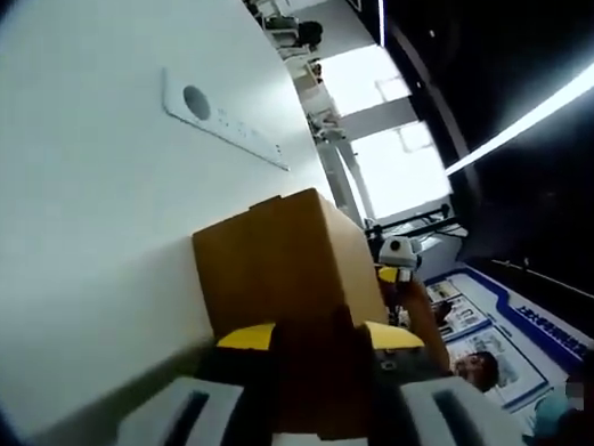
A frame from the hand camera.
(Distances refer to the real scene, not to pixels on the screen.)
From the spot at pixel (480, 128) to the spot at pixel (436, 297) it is 285 cm.
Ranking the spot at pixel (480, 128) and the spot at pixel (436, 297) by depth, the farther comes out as the spot at pixel (436, 297).
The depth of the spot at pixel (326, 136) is 424 cm.
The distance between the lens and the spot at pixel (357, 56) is 441 cm.
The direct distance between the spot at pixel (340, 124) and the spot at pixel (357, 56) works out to 194 cm.
